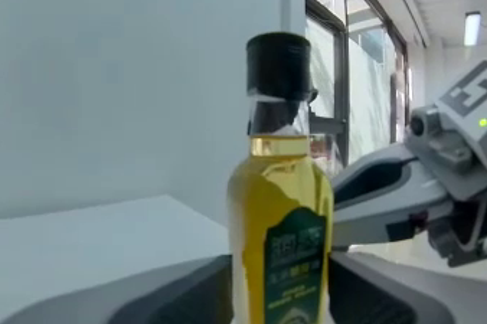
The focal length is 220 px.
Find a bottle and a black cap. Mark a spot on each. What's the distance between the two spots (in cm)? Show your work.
Bottle: pixel (280, 195), depth ~ 10.2 cm
Black cap: pixel (277, 56), depth ~ 10.4 cm
Gap across the image ~ 6.9 cm
Depth gap = 10.4 - 10.2 = 0.2 cm
Total distance = sqrt(gap across the image**2 + depth gap**2) = sqrt(6.9**2 + 0.2**2) = 6.9 cm
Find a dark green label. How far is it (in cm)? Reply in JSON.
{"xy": [296, 244], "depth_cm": 10.4}
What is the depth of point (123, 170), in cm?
44.4
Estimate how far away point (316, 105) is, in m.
1.435
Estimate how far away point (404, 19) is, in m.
2.390
